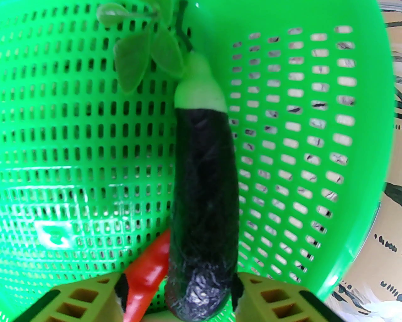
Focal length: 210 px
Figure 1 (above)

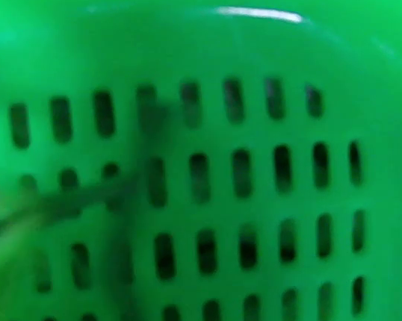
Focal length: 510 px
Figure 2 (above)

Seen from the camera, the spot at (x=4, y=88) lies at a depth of 7.4 centimetres.
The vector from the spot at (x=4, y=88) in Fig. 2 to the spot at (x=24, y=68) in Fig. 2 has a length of 0.4 centimetres.
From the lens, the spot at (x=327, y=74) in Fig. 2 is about 7.9 centimetres away.
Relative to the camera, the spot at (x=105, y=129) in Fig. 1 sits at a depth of 10.6 centimetres.
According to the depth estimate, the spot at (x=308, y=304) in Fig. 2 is 8.3 centimetres from the camera.
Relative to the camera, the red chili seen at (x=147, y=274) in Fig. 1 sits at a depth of 12.4 centimetres.
